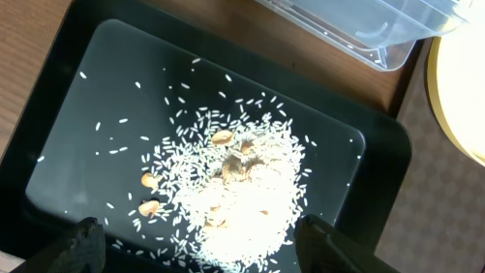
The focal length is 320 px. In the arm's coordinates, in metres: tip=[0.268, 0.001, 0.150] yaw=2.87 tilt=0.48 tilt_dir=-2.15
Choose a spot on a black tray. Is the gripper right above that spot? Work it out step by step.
Black tray: pixel (53, 192)
Spot straight below the gripper: (164, 164)
Gap right in the image ≈ -0.084 m
Gap up in the image ≈ -0.021 m
Image right, in the arm's axes = (cos(yaw), sin(yaw)) = (cos(2.87), sin(2.87)) = (-0.963, 0.268)
Image up, in the arm's axes = (-sin(yaw), cos(yaw)) = (-0.268, -0.963)
Move = gap right * image right + gap up * image up = -0.084 * (-0.963, 0.268) + (-0.021) * (-0.268, -0.963) = (0.087, -0.002) m
Goal = tip + move = (0.268, 0.001) + (0.087, -0.002) = (0.355, -0.001) m
Length of the move = sqrt(0.087^2 + (-0.002)^2) = 0.087 m
Lined up (within 0.02 m)? 0.087 >= 0.02, so no
